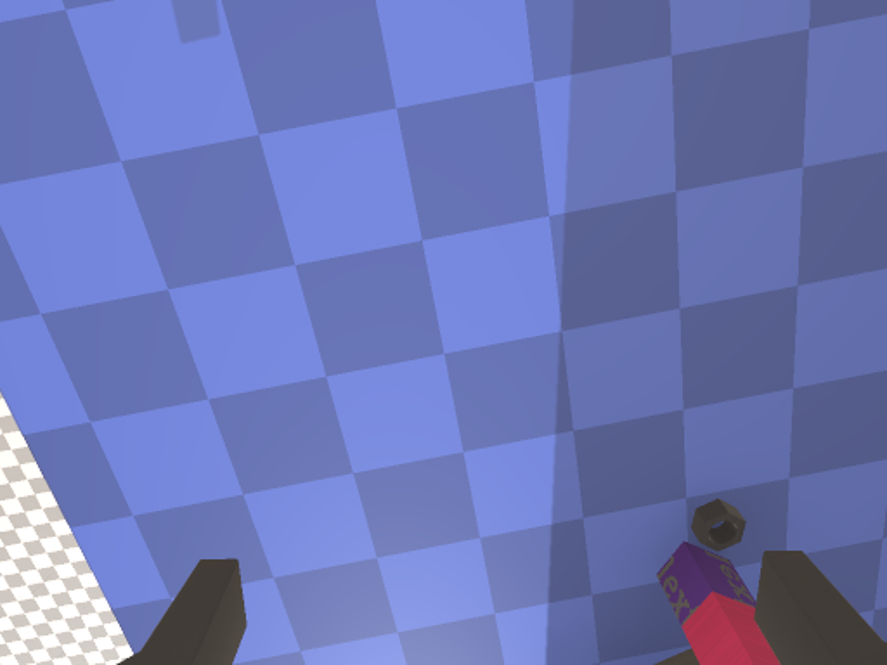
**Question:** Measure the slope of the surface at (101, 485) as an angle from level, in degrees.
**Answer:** 0 deg

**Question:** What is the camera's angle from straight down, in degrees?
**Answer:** 25 deg

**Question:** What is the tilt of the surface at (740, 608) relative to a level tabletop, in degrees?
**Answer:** 90 deg

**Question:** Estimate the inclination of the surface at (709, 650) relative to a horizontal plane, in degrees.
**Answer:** 90 deg

